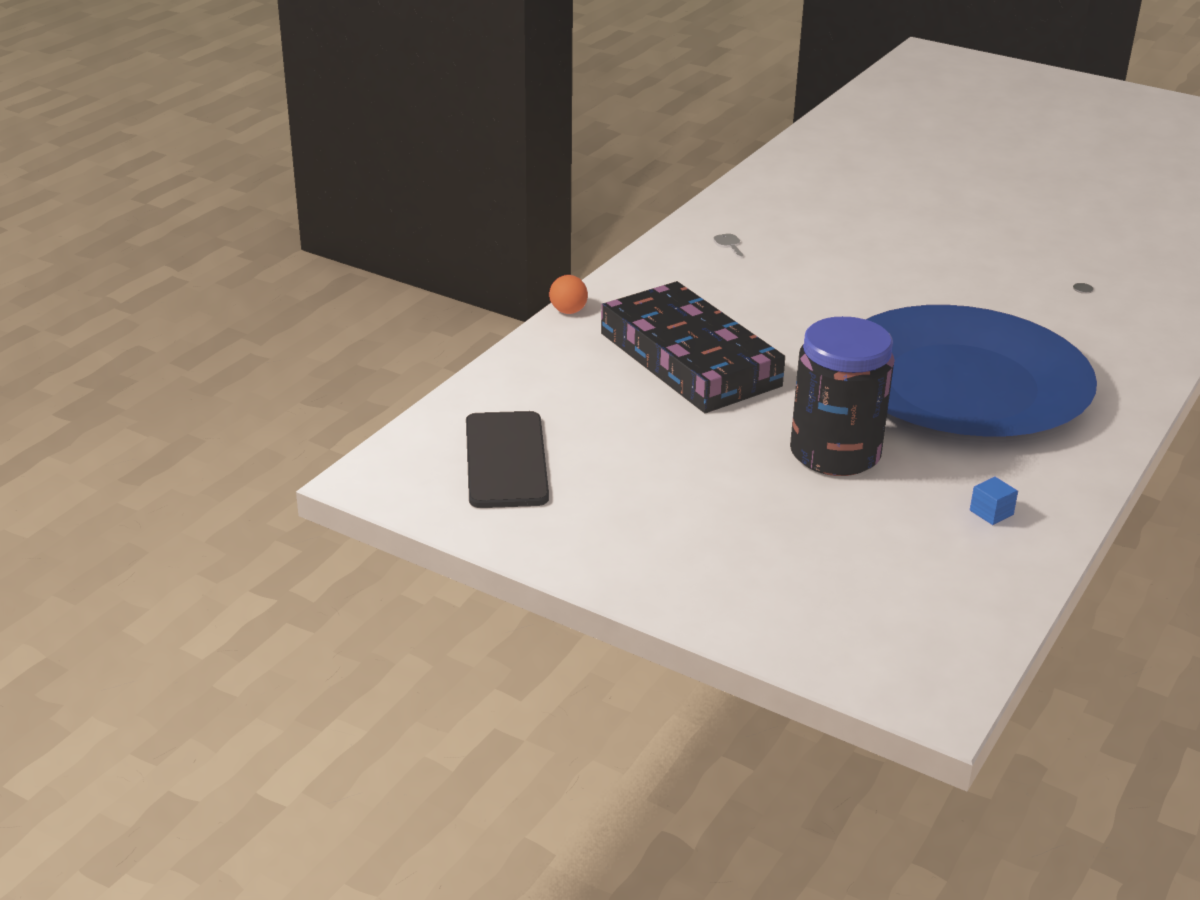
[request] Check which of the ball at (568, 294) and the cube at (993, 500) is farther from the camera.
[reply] the ball
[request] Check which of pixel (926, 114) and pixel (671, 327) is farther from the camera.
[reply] pixel (926, 114)
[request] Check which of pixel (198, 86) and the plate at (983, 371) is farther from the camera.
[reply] pixel (198, 86)
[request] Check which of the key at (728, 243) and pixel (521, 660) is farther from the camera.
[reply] pixel (521, 660)
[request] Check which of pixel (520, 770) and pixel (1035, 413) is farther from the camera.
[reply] pixel (520, 770)
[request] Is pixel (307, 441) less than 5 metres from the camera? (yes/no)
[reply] yes
